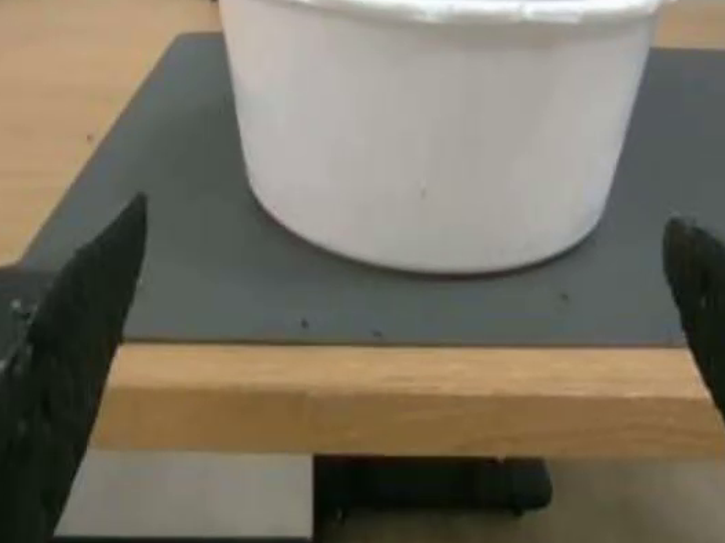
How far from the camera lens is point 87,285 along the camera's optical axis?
0.104 metres

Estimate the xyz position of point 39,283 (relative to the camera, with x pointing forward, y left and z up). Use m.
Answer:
(0.096, 0.047, -0.001)

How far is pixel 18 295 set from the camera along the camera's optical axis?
93 mm

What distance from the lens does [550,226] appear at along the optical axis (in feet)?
0.970

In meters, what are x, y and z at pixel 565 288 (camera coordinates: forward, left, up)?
(0.293, -0.088, -0.005)

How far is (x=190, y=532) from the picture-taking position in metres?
1.160

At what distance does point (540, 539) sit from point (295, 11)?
3.798 feet

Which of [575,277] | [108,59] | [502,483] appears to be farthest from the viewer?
[502,483]

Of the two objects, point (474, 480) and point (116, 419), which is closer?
point (116, 419)

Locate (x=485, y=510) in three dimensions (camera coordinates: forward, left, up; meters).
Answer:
(1.308, -0.238, -0.345)

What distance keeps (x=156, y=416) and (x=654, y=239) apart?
9.33 inches

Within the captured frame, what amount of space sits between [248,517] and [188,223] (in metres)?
0.895

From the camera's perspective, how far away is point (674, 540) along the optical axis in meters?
1.271

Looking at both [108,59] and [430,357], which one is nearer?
[430,357]

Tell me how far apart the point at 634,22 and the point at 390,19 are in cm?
10.1

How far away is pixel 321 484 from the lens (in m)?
1.295

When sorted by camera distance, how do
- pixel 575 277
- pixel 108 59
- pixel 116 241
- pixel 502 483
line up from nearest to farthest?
pixel 116 241 → pixel 575 277 → pixel 108 59 → pixel 502 483

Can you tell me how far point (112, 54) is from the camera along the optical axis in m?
0.553

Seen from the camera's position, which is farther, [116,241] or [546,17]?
[546,17]

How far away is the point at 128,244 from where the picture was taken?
120 mm

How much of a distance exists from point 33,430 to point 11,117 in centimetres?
40.3

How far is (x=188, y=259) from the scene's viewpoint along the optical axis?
0.303m

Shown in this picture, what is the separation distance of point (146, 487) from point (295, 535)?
0.260 meters
